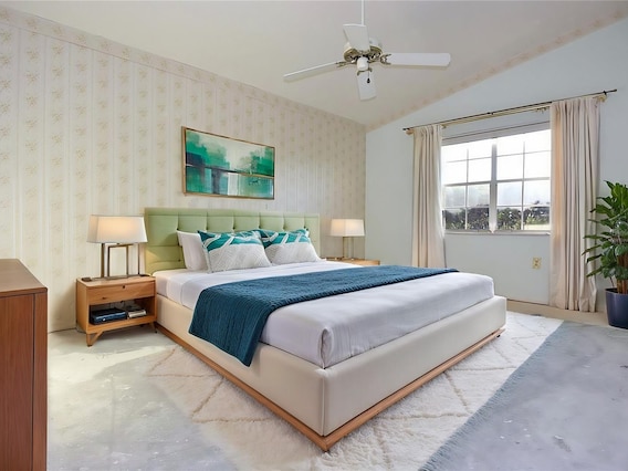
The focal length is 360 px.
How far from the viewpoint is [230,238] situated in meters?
3.40

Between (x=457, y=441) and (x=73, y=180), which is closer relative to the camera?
(x=457, y=441)

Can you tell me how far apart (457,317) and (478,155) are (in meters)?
3.07

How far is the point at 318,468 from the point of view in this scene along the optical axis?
1.47 meters

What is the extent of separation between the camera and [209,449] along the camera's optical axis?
157cm

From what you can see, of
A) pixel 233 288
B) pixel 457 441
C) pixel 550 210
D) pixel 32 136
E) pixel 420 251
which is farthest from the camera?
pixel 420 251

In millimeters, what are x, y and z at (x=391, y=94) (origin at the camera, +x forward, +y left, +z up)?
(4865, -1046, 1908)

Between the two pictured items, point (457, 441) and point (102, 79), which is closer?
point (457, 441)

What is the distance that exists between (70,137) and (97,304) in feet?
4.83

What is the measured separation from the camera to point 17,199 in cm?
277

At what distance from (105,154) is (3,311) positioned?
2.52 metres

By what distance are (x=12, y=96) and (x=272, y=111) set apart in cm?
264

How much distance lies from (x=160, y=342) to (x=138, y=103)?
2275 mm

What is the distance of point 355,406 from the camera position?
5.60 ft

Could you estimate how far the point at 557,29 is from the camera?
154 inches

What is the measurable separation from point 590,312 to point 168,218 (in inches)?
182

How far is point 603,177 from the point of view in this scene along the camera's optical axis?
157 inches

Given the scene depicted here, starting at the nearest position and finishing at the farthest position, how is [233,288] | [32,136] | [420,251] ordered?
[233,288], [32,136], [420,251]

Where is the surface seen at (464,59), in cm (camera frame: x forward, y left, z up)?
(424, -176, 206)

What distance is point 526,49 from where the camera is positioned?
4.23 metres

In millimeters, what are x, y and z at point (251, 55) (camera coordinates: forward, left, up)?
(3668, 655, 1867)

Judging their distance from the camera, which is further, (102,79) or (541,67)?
(541,67)

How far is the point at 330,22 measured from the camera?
10.9 feet
